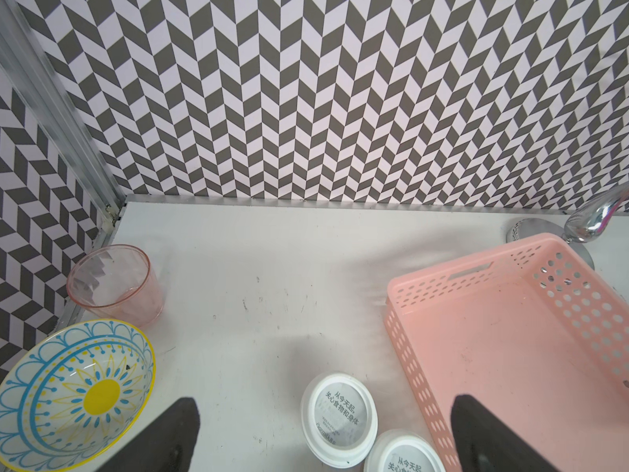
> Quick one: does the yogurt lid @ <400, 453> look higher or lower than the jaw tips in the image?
The yogurt lid @ <400, 453> is lower in the image.
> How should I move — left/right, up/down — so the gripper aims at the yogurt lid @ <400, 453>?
Just 8.2 centimetres to the right and 16.6 centimetres down.
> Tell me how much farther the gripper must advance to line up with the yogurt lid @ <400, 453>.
Roughly 6.8 centimetres ahead of the tips.
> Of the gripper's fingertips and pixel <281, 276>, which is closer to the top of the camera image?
Pixel <281, 276> is closer to the top edge than the gripper's fingertips.
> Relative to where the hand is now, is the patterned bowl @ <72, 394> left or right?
That's left.
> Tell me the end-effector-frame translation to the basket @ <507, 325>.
The hand-frame displacement from the fingertips to the basket @ <507, 325> is 30.4 centimetres to the right, 18.8 centimetres down and 24.4 centimetres forward.
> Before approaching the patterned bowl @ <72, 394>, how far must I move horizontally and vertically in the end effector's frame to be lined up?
To center the patterned bowl @ <72, 394> on the tool axis, the gripper moves 23.7 centimetres to the left and 15.6 centimetres down.
